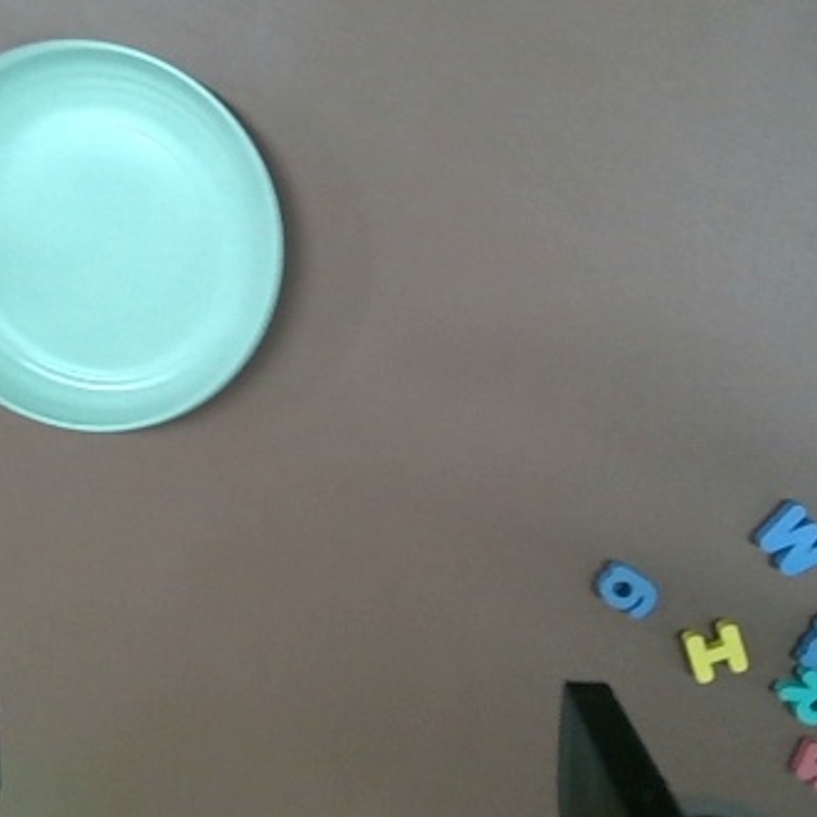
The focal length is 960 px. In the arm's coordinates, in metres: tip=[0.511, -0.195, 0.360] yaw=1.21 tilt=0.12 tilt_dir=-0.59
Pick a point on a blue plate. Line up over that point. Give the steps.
Blue plate: pixel (90, 230)
Going straight down, the gripper lands at: (340, 340)
Offset right in the image ≈ -0.131 m
Offset up in the image ≈ 0.063 m
Image right, in the arm's axes = (cos(yaw), sin(yaw)) = (cos(1.21), sin(1.21)) = (0.353, 0.936)
Image up, in the arm's axes = (-sin(yaw), cos(yaw)) = (-0.936, 0.353)
Move = offset right × image right + offset up × image up = -0.131 × (0.353, 0.936) + 0.063 × (-0.936, 0.353) = (-0.105, -0.100) m
Target = tip + move = (0.511, -0.195) + (-0.105, -0.100) = (0.406, -0.295) m
Distance to move = √((-0.105)² + (-0.100)²) = 0.145 m
Already lined up (within 0.02 m)? 0.145 ≥ 0.02, so no
